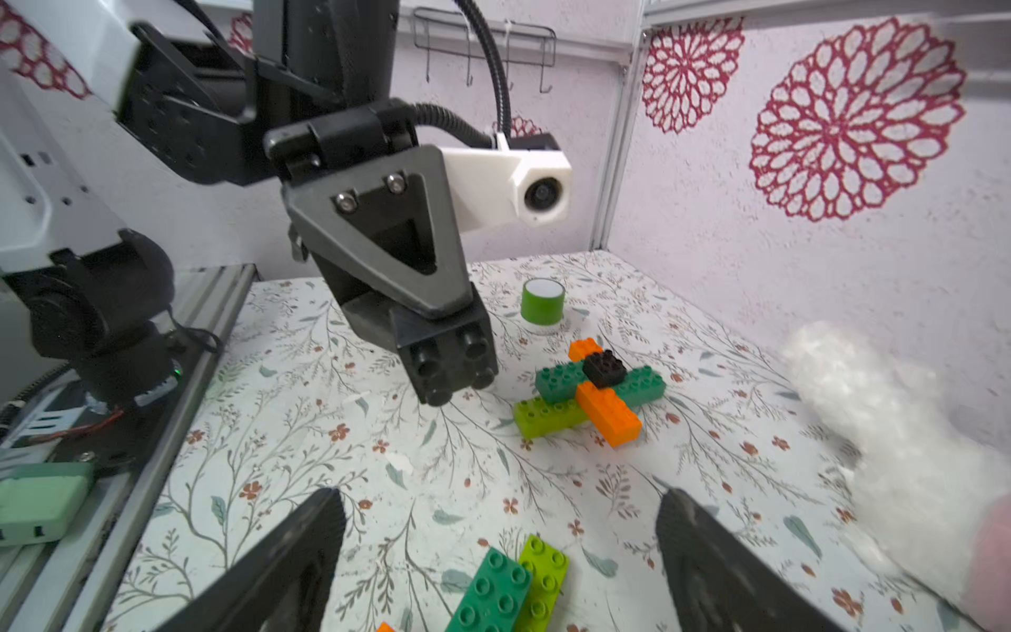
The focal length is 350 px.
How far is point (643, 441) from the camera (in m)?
0.372
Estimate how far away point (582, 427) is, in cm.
38.0
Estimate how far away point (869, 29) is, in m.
0.409
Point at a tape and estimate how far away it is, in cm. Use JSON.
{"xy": [540, 307], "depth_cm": 49.8}
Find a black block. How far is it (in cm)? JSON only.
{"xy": [603, 367], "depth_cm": 36.9}
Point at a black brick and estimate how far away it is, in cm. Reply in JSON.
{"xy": [449, 364], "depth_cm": 11.9}
